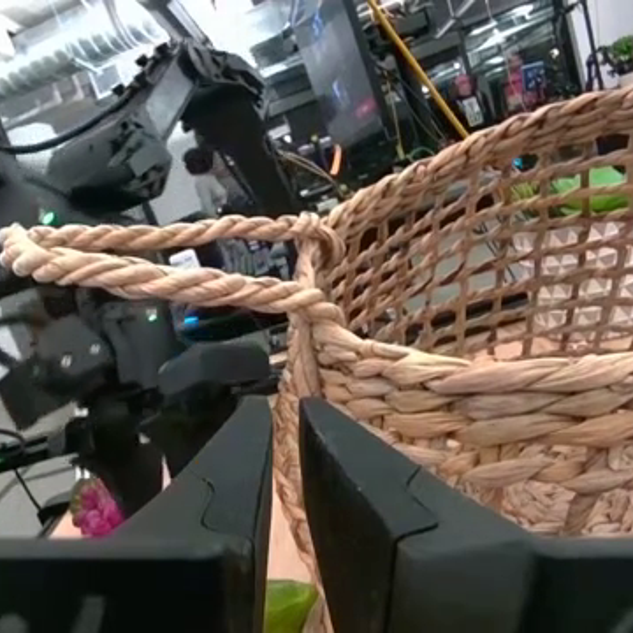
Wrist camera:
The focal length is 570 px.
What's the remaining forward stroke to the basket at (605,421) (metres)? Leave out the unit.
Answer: 0.022
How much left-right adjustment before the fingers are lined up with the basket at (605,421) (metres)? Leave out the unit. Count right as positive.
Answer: 0.077
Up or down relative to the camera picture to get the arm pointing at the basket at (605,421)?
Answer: down
